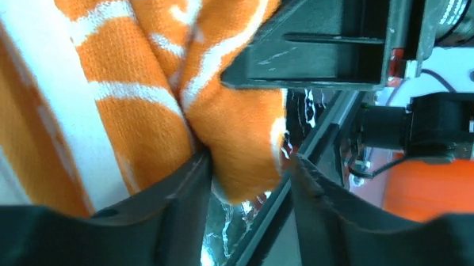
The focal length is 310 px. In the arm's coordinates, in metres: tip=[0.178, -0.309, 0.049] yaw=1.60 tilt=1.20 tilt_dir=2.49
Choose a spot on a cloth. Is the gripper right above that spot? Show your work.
Cloth: at (124, 21)
Going straight down, the gripper lands at: (250, 161)
Gap right in the image ≈ -0.055 m
Gap up in the image ≈ 0.057 m
Image right, in the arm's axes = (cos(yaw), sin(yaw)) = (cos(1.60), sin(1.60)) = (-0.029, 1.000)
Image up, in the arm's axes = (-sin(yaw), cos(yaw)) = (-1.000, -0.029)
Move = gap right · image right + gap up · image up = -0.055 · (-0.029, 1.000) + 0.057 · (-1.000, -0.029) = (-0.055, -0.057) m
Target = tip + move = (0.178, -0.309) + (-0.055, -0.057) = (0.123, -0.366) m
Length of the move = √((-0.055)² + (-0.057)²) = 0.079 m
Lined up (within 0.02 m)? 0.079 ≥ 0.02, so no
